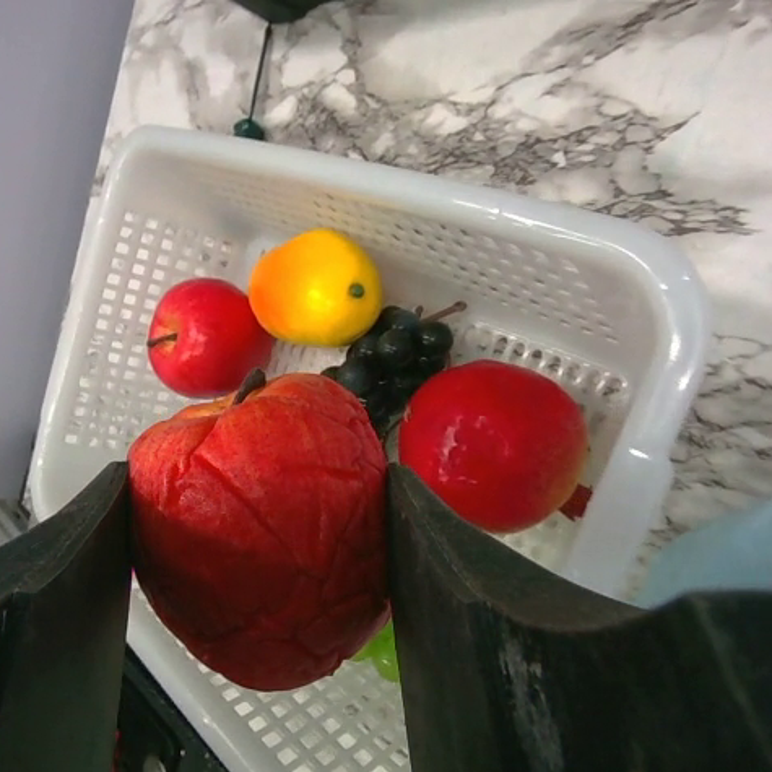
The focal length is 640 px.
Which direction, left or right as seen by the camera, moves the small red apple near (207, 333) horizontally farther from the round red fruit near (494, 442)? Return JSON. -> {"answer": "left"}
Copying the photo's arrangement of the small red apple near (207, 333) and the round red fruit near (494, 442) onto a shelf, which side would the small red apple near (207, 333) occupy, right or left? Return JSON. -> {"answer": "left"}
